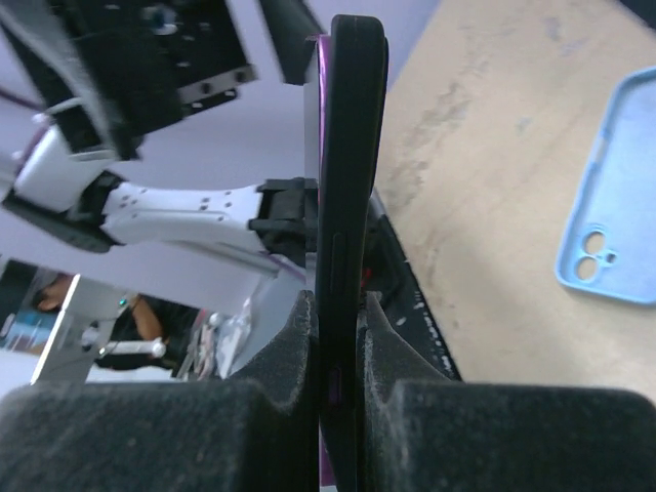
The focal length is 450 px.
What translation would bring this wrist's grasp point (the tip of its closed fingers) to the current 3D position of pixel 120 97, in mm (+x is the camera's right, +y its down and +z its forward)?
(-106, -91, 73)

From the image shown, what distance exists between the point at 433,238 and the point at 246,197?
214 millimetres

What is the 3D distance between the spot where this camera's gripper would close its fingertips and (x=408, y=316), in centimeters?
31.3

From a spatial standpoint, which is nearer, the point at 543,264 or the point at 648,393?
the point at 648,393

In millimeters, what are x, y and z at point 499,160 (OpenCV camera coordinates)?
(157, -78, 401)

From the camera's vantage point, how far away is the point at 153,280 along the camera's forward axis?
3.363 ft

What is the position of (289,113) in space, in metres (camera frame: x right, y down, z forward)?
(-0.063, -0.218, 0.739)

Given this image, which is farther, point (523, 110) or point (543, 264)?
point (523, 110)

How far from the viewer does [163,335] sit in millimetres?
1666

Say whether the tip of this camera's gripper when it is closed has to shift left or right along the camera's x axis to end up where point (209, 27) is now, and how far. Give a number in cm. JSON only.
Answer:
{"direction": "left", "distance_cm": 6.7}

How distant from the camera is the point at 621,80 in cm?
29.5

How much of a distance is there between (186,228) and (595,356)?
1.415 ft

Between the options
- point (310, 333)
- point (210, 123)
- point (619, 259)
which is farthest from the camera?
point (210, 123)

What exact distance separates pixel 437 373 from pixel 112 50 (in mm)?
217

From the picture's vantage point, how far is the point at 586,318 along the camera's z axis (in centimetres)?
27.5

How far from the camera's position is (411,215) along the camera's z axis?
20.22 inches

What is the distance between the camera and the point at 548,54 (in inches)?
15.25

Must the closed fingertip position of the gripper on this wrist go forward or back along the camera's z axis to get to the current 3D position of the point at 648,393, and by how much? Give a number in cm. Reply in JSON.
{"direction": "forward", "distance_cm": 7.9}

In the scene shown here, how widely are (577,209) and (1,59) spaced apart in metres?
0.766

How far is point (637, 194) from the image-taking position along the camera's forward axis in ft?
0.874

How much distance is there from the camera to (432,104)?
55.6 cm

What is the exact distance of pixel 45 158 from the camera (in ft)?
1.432

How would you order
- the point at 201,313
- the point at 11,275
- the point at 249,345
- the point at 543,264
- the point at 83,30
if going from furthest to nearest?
the point at 201,313 → the point at 11,275 → the point at 249,345 → the point at 543,264 → the point at 83,30

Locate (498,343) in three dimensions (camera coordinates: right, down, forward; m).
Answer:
(0.131, 0.075, 0.334)

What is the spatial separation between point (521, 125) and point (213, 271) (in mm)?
775

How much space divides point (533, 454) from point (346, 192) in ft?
0.218

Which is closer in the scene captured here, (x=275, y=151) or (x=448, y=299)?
(x=448, y=299)
